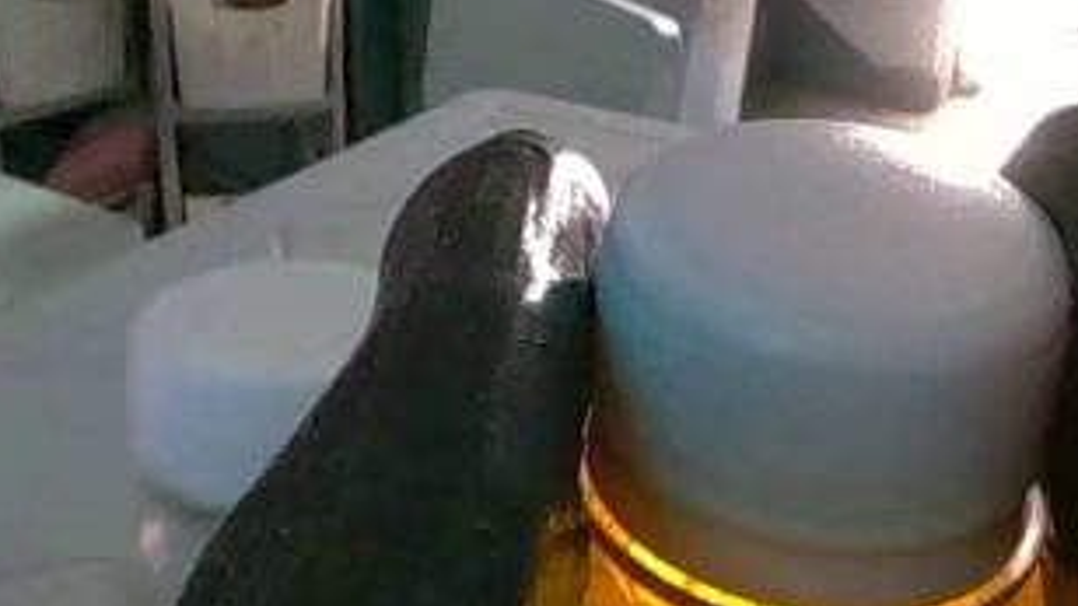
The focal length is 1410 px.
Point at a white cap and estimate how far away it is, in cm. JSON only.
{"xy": [831, 313], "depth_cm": 7.4}
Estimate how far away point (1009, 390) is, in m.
0.075
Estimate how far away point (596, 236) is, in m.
0.090
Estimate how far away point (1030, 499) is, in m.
0.083
